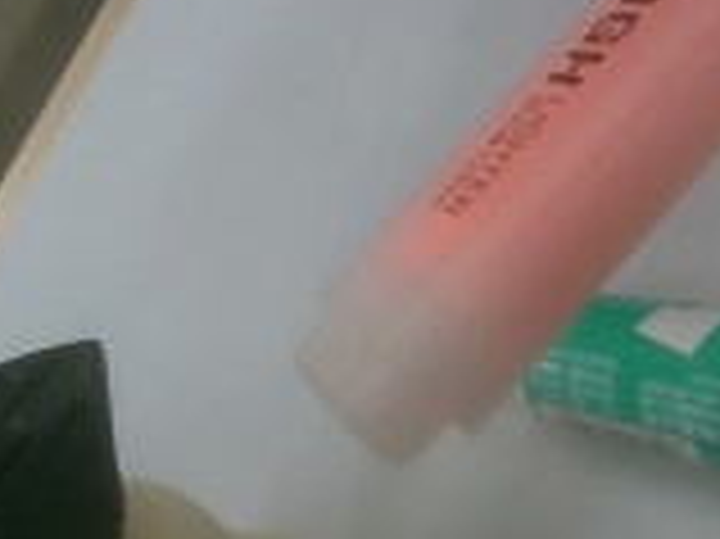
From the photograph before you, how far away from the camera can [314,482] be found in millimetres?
229

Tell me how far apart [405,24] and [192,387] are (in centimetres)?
12.6

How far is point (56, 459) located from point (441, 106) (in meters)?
0.203

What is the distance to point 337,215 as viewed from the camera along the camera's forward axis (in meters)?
0.277

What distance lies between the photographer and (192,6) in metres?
0.428

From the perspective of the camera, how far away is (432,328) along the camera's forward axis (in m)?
0.093

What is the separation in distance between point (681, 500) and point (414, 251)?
0.092 metres

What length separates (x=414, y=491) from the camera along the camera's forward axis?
20.6 centimetres

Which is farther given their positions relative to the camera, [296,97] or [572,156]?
[296,97]

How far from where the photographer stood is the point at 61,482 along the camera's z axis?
3.26 inches

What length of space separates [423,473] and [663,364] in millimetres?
72

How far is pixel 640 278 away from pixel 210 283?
0.495 feet

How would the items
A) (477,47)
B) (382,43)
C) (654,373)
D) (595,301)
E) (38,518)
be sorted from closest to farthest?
1. (38,518)
2. (654,373)
3. (595,301)
4. (477,47)
5. (382,43)

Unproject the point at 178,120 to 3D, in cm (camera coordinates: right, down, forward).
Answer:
(-6.8, -5.6, 38.0)

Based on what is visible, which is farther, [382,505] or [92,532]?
[382,505]

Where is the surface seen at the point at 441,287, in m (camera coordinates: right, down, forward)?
(0.008, 0.002, 0.094)

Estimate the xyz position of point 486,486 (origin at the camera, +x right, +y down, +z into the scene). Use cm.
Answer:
(2.5, 4.4, 19.3)

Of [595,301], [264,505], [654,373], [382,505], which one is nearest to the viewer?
[654,373]

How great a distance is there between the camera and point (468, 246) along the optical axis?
0.094 metres

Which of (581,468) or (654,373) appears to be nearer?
(654,373)

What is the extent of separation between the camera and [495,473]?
0.193 metres

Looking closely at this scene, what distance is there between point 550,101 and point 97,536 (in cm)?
6.0

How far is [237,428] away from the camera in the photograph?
259 mm
